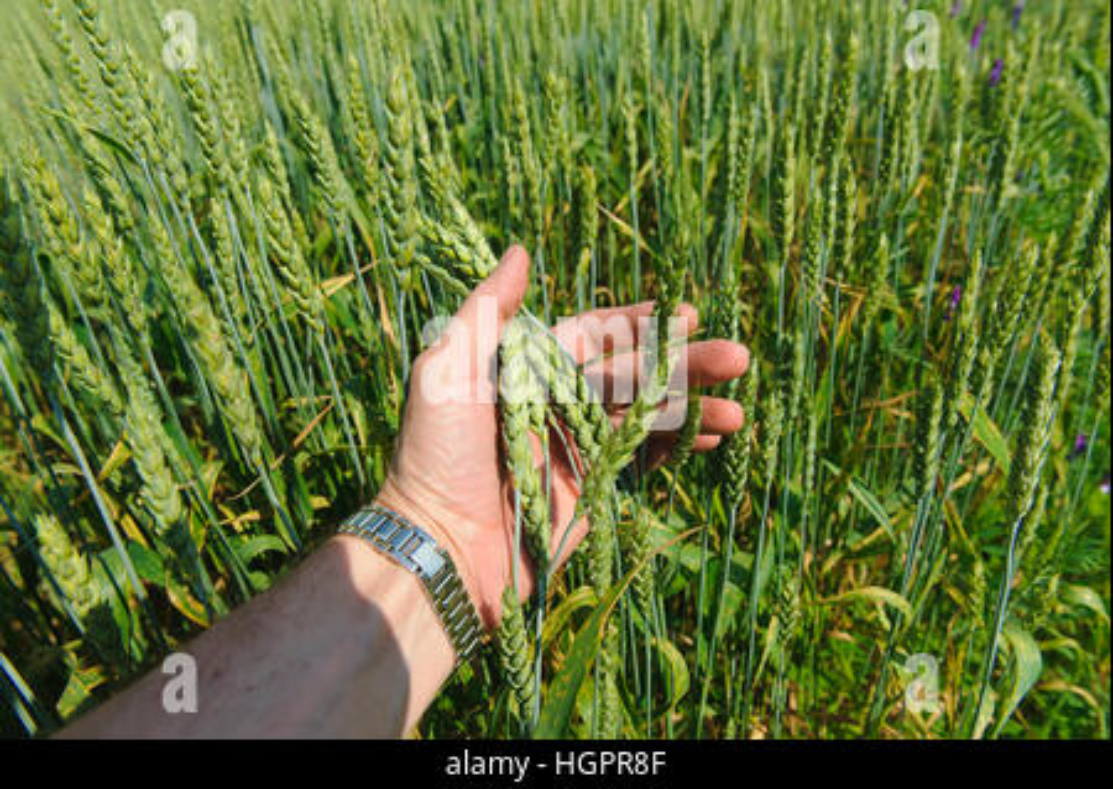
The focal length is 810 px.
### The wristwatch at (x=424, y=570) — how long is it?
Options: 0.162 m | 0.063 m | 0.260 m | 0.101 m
0.063 m

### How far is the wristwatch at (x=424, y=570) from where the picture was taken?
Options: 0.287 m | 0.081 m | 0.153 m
0.287 m

